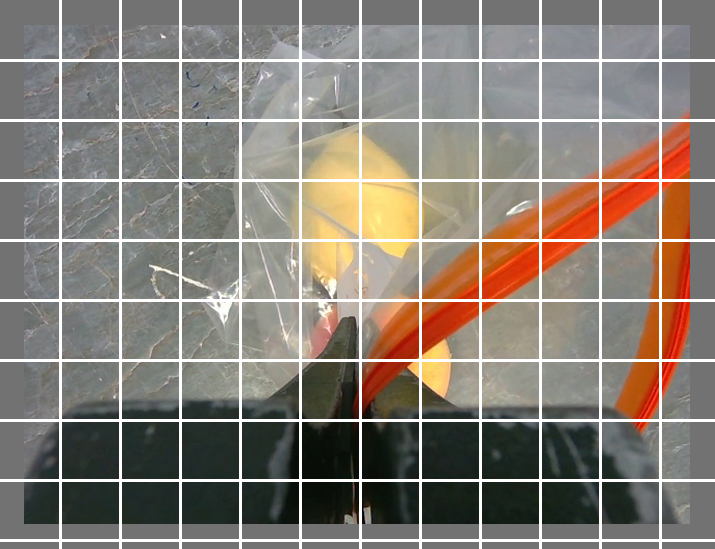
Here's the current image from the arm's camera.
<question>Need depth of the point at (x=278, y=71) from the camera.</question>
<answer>277 millimetres</answer>
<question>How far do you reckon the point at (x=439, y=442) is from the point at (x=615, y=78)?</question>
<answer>347 millimetres</answer>
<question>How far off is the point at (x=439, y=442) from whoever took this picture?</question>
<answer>31 millimetres</answer>
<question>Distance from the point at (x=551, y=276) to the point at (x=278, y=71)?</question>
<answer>234 millimetres</answer>
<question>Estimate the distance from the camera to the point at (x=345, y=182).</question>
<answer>244 millimetres</answer>
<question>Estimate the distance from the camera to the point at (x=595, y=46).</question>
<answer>290 millimetres</answer>
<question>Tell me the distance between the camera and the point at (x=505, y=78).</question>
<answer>285 millimetres</answer>
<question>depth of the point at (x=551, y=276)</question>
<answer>277 millimetres</answer>
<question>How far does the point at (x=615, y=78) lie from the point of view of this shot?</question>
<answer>289 millimetres</answer>
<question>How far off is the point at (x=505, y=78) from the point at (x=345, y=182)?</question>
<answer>145 millimetres</answer>
